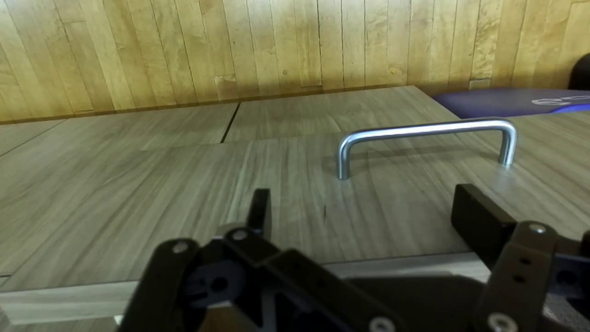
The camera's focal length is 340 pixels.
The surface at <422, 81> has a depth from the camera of 38 inches.
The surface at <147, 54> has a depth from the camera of 35 inches.
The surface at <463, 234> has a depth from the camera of 6 inches.
